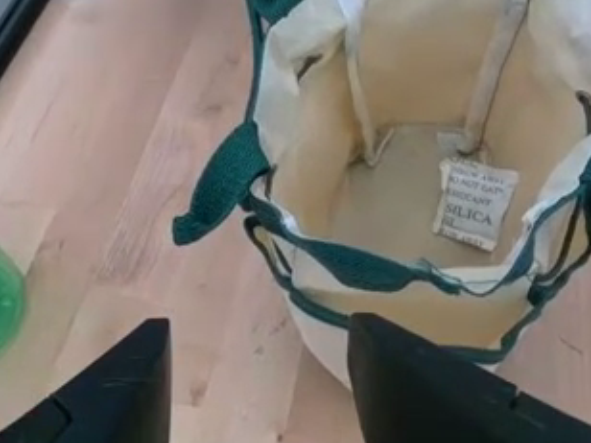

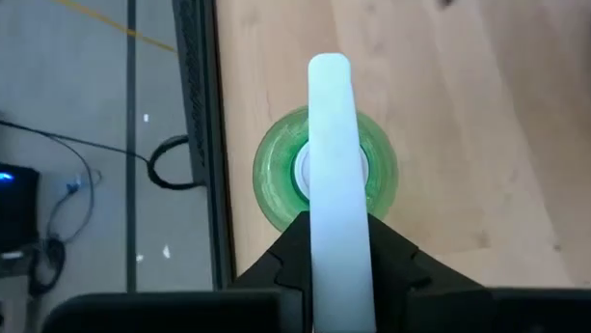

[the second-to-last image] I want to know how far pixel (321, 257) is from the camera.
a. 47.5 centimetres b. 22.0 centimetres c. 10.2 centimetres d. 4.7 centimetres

b. 22.0 centimetres

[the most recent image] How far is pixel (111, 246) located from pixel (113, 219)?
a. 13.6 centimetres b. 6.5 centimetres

a. 13.6 centimetres

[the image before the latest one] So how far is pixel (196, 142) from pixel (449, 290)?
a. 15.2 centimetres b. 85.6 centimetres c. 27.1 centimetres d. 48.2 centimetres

c. 27.1 centimetres

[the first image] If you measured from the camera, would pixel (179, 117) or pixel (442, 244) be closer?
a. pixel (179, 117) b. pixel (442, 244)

b. pixel (442, 244)

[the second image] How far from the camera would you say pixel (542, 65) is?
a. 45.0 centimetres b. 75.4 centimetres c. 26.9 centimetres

c. 26.9 centimetres

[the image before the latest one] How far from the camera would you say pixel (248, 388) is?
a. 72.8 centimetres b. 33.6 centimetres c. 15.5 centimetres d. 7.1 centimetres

b. 33.6 centimetres

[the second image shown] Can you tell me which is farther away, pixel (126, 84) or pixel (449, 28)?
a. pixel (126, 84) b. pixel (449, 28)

a. pixel (126, 84)

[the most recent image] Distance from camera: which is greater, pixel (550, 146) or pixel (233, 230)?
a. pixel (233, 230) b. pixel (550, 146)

a. pixel (233, 230)

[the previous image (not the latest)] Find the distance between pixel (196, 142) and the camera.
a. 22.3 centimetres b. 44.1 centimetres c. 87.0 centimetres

b. 44.1 centimetres

